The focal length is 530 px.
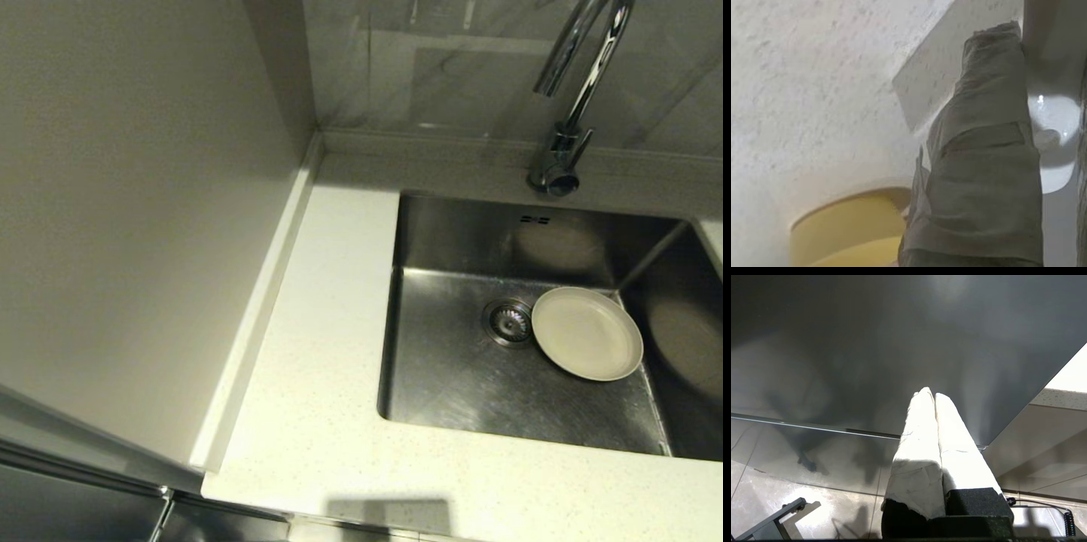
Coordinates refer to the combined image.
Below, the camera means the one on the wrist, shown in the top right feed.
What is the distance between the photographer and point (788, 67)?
0.291m

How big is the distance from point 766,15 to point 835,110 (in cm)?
10.4

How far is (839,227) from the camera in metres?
0.476

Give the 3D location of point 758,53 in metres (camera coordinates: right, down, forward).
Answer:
(-0.072, -0.040, 0.272)

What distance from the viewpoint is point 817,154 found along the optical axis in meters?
0.391

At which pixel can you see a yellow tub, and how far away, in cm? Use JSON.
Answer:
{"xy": [843, 242], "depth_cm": 46.9}

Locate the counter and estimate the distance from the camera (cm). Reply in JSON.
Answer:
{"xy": [741, 28], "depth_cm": 25.3}

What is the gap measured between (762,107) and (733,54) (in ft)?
0.177

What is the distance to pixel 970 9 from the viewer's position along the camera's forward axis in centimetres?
28.5

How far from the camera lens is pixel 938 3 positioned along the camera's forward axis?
0.914 ft

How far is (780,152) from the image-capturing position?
370 millimetres

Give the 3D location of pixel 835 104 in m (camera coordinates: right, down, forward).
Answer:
(-0.043, -0.019, 0.339)

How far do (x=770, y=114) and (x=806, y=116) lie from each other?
0.85 inches

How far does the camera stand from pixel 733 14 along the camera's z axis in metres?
0.243

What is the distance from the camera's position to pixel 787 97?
31.5cm
